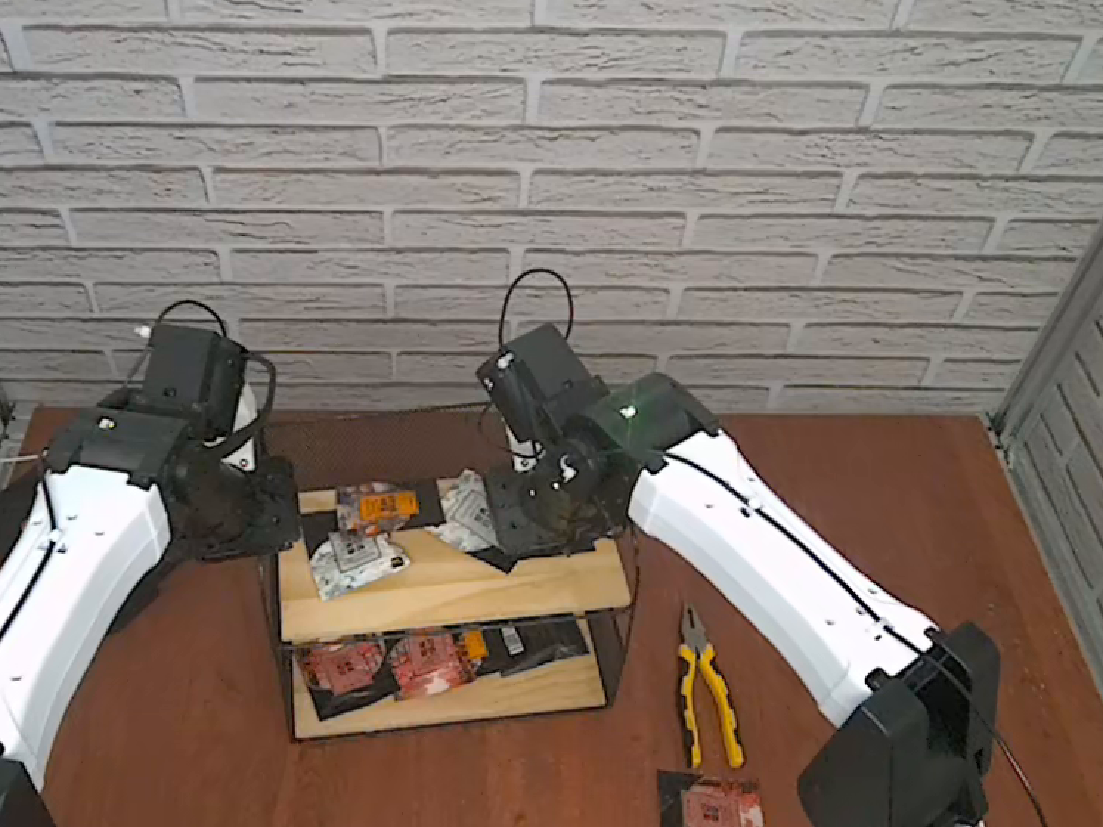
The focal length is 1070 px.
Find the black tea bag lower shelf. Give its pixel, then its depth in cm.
(511, 646), 101.0 cm
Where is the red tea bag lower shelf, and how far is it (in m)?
(332, 666), 0.994 m
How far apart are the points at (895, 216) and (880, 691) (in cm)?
68.8
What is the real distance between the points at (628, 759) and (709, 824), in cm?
9.0
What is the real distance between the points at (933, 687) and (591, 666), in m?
0.435
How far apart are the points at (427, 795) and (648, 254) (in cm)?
58.8
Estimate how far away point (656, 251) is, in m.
1.102
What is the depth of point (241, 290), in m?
1.143
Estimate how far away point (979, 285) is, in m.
1.131
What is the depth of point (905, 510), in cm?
114.5
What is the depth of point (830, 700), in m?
0.572
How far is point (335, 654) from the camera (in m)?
1.009
